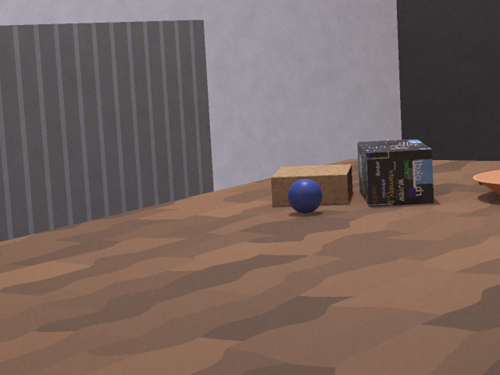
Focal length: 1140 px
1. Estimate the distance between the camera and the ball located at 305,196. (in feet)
4 feet
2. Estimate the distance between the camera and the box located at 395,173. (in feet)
4 feet
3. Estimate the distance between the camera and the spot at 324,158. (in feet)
15 feet
